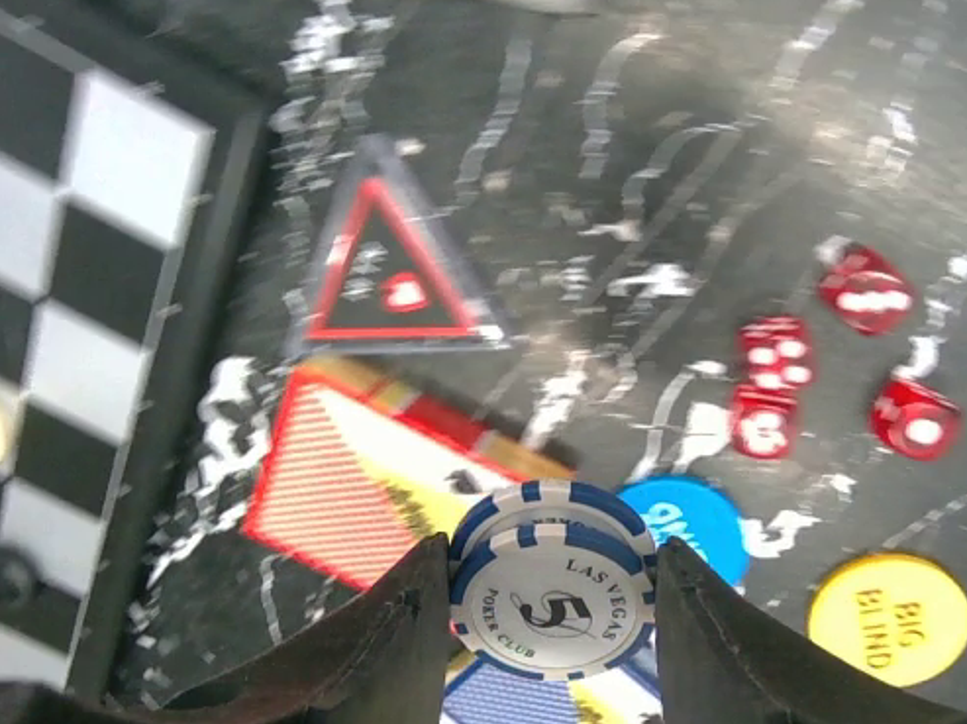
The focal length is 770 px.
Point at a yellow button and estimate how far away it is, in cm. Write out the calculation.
Location: (889, 613)
Opposite edges: (824, 579), (964, 650)
Size in the image = √((964 − 824)² + (650 − 579)²) = 157 px
True size ≈ 5.3 cm
Depth = focal length × true size / size in the image = 770 × 5.3 / 157 = 26.0 cm
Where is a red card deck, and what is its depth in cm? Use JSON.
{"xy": [375, 475], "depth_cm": 24.0}
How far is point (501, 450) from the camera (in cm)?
24.3
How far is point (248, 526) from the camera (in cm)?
25.6
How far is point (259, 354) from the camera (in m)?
0.252
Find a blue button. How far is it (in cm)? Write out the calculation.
Location: (699, 520)
Opposite edges: (631, 483), (746, 550)
Size in the image = √((746 − 631)² + (550 − 483)²) = 133 px
True size ≈ 4.3 cm
Depth = focal length × true size / size in the image = 770 × 4.3 / 133 = 24.9 cm
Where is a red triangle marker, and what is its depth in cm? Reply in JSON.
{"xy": [395, 269], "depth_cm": 22.6}
